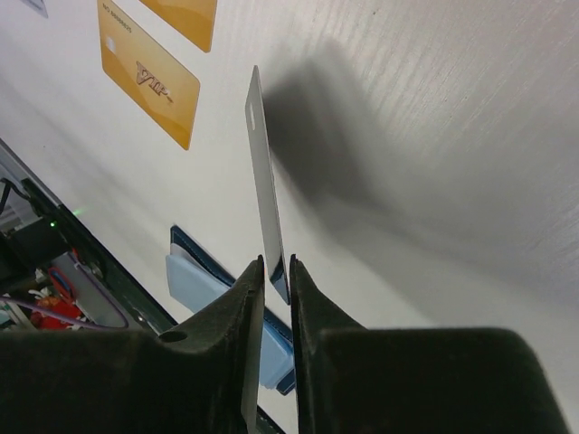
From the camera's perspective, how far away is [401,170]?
13.7 centimetres

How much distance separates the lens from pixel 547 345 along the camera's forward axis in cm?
13.7

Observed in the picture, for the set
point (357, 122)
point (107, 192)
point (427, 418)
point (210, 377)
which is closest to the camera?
point (427, 418)

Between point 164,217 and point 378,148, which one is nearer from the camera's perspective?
point 378,148

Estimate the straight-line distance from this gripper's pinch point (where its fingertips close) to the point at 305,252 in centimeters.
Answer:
5.5

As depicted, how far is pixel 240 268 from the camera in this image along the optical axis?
0.262 meters

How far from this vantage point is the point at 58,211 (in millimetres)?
513

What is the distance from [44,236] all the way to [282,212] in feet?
1.598

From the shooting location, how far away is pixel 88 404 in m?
0.030

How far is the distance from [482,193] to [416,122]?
0.033m

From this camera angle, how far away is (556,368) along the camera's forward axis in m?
0.140

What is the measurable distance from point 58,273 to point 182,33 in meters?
0.861

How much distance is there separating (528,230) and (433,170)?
37 mm

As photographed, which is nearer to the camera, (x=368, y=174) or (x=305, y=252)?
(x=368, y=174)

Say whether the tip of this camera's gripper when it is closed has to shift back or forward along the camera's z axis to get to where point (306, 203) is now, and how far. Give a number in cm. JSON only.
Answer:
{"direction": "forward", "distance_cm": 3.2}

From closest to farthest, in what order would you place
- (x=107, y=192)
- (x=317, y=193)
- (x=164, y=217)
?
(x=317, y=193) → (x=164, y=217) → (x=107, y=192)

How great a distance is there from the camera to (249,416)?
0.301 ft

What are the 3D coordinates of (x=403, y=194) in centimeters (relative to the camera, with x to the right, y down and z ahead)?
(4.5, -1.0, 14.2)

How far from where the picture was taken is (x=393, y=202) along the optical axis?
147 millimetres

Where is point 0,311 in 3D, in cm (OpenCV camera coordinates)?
(-165.5, 52.5, 199.2)

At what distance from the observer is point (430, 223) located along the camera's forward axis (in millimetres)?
142

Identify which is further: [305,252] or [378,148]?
[305,252]

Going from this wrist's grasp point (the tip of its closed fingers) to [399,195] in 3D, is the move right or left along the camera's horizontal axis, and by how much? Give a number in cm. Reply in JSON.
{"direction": "right", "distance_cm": 5.0}

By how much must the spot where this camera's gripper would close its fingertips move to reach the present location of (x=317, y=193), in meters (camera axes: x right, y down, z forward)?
(0.019, -0.032, 0.023)

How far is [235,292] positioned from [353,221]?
0.263 ft

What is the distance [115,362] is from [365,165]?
12.8 centimetres

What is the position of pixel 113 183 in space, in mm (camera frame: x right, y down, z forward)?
(-167, -34, 330)
